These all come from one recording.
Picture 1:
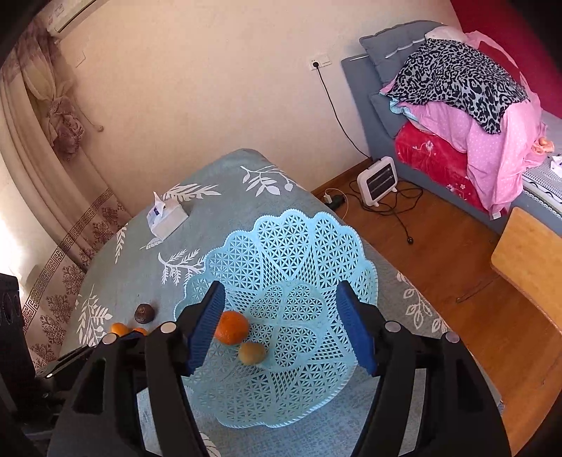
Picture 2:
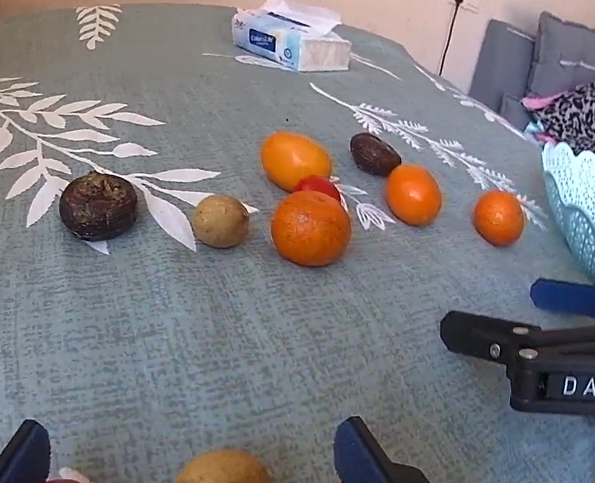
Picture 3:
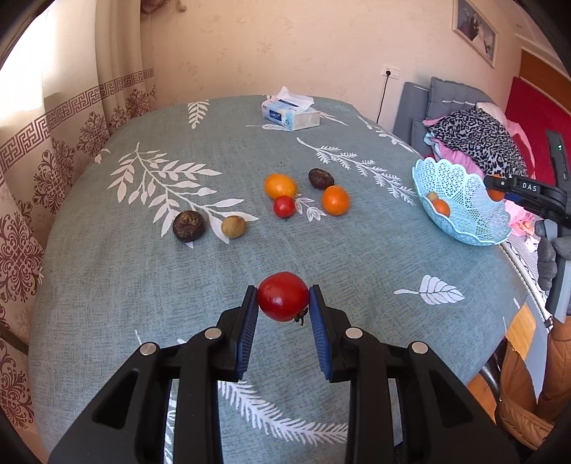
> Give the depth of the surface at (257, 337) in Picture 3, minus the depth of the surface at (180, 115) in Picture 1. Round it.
-33 inches.
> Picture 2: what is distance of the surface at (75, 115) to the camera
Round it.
Roughly 12 inches.
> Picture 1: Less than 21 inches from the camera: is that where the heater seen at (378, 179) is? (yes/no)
No.
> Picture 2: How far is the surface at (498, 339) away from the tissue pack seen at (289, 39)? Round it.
Roughly 16 inches.
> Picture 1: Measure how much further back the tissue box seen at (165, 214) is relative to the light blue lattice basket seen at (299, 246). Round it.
Roughly 9 inches.
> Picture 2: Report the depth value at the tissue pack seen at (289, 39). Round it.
Roughly 18 inches.
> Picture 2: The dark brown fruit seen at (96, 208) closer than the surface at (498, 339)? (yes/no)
No.
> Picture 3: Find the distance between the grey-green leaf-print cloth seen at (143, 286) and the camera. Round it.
Roughly 8 inches.
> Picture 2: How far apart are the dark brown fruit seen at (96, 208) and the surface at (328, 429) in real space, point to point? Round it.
Roughly 6 inches.
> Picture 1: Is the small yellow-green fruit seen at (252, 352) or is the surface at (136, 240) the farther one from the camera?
The surface at (136, 240).
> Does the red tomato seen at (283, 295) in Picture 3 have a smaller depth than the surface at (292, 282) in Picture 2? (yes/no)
Yes.
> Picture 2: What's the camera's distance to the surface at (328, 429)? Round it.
Roughly 6 inches.
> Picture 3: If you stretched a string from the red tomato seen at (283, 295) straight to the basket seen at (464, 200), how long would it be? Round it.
Roughly 17 inches.
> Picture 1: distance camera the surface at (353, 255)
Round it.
Roughly 7 inches.
